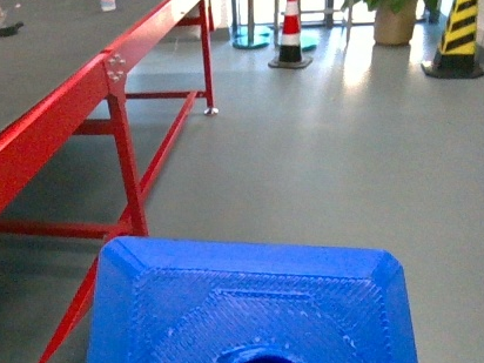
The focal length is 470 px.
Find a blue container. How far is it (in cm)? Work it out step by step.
Position in the image: (240, 357)
Opposite edges: (88, 354), (415, 354)
Span in pixels = 415 − 88 = 327 px
Real span ≈ 4.6 cm
Distance from the camera = focal length × real span ÷ span in pixels = 470 × 4.6 ÷ 327 = 6.6 cm
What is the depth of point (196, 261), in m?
0.068
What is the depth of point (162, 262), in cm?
6.7
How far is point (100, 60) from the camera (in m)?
1.289
